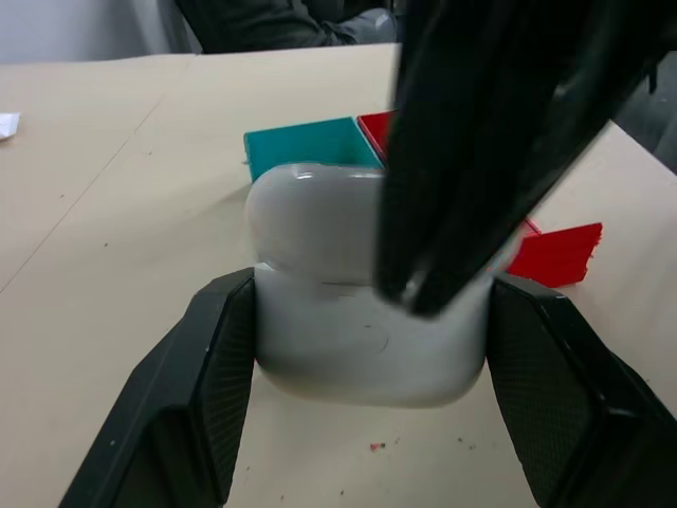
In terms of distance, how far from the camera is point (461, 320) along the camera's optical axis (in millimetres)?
83

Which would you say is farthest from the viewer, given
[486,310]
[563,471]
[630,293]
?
[630,293]

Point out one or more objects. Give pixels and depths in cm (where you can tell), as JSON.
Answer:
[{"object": "white case", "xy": [318, 234], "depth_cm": 7.7}, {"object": "blue tray", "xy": [308, 143]}]

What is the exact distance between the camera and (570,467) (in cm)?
6.2

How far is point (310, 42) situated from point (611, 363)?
0.932m

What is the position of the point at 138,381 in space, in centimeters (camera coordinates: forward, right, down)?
(6.2, -3.0, 1.9)

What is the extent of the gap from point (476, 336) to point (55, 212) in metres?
0.316

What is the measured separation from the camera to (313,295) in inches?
3.27

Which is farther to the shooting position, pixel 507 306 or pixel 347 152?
pixel 347 152

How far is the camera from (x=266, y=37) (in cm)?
86.5

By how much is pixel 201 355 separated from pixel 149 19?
115.6 centimetres

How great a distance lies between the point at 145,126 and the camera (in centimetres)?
40.4

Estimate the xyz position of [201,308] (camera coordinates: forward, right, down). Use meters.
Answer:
(0.075, -0.025, 0.010)

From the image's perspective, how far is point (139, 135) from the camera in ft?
1.273

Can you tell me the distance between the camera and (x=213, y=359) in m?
0.065

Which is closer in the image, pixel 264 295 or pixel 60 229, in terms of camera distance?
pixel 264 295

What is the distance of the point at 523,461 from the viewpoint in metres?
0.073

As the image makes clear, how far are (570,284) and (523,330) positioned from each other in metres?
0.155
